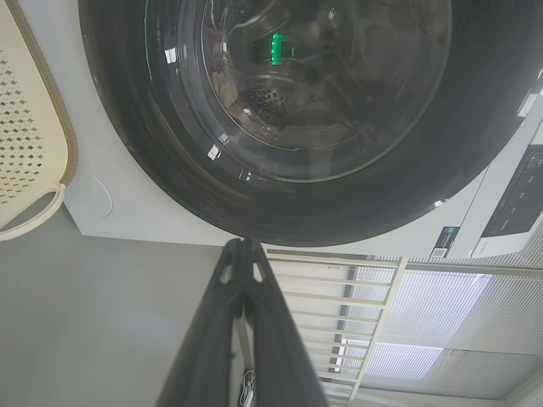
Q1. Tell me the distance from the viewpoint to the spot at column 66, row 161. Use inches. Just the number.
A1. 13.8

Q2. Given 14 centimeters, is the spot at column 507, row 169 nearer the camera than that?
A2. no

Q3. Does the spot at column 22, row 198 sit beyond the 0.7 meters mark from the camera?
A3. no

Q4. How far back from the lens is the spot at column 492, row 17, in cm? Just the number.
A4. 23.5

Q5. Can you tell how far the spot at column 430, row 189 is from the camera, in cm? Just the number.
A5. 31.9

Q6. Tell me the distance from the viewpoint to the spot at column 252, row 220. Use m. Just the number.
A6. 0.385

